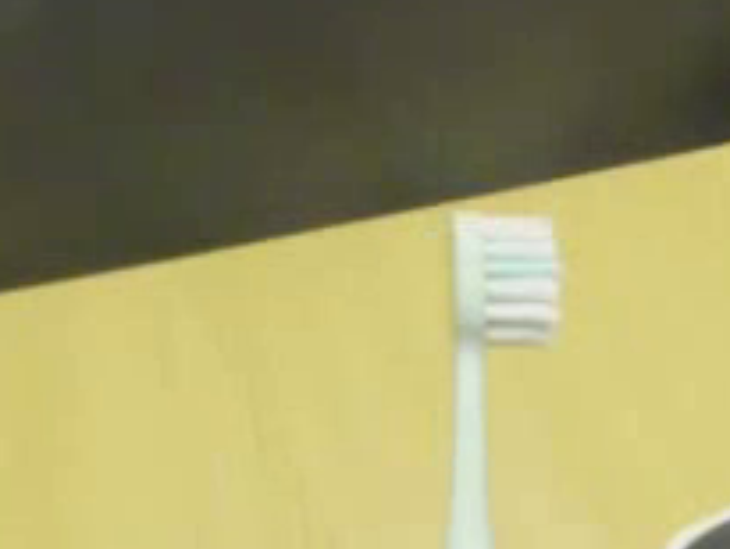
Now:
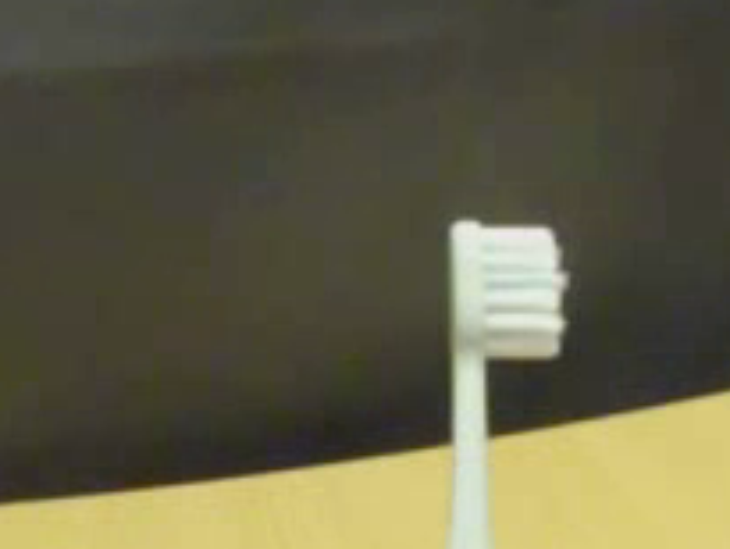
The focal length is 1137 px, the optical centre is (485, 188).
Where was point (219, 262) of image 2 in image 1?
[416, 30]
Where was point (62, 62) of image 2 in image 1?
out of view
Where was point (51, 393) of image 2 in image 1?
[279, 151]
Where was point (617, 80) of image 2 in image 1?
out of view
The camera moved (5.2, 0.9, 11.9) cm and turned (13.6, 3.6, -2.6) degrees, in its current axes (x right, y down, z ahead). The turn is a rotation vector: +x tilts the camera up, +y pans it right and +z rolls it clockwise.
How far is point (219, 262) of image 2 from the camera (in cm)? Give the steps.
Same point in image 1: (416, 30)
Lens distortion: too large to triangulate
Depth ≈ 57.4 cm
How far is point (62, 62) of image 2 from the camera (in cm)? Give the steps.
Same point in image 1: out of view, so can't triangulate
Depth ≈ 51.8 cm
